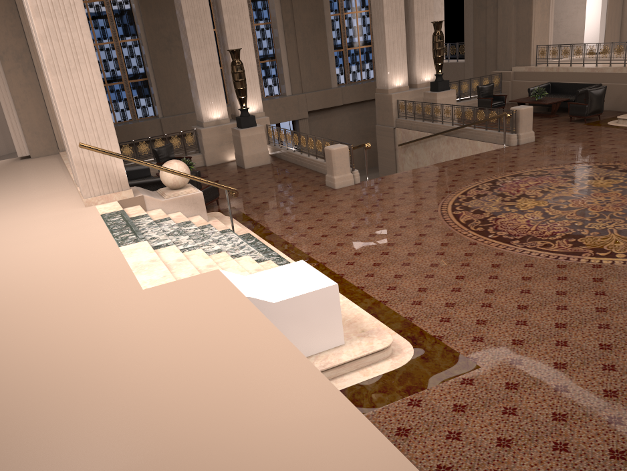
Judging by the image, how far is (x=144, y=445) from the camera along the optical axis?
10.9ft

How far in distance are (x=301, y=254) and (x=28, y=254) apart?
12.1 ft

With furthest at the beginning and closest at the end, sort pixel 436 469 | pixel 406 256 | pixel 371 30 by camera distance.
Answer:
pixel 371 30 > pixel 406 256 > pixel 436 469

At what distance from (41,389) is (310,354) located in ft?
8.15

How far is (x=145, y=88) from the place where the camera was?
22285 millimetres

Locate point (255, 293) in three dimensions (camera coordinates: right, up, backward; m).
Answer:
(-0.55, -0.54, -5.47)

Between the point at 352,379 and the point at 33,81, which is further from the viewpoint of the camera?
the point at 33,81

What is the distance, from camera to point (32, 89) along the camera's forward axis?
46.6 feet

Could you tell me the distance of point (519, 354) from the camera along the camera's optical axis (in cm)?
555

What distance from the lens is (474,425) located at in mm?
4621

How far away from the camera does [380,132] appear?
1902 centimetres

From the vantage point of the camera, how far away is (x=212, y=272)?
5.85m

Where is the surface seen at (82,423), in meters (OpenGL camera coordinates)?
(-1.46, -1.18, -3.62)

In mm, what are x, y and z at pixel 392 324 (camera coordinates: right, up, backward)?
(872, -974, -6419)

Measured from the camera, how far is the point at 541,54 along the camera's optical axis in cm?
1898

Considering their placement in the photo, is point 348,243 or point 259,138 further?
point 259,138

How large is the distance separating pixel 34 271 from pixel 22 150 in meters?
9.12

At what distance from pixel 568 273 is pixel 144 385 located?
5.30 metres

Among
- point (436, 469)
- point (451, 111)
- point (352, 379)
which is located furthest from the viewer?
point (451, 111)

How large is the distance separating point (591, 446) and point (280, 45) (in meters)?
21.4

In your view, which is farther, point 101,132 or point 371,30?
point 371,30

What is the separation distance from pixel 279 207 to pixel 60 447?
8244 mm

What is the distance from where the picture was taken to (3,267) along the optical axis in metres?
6.78
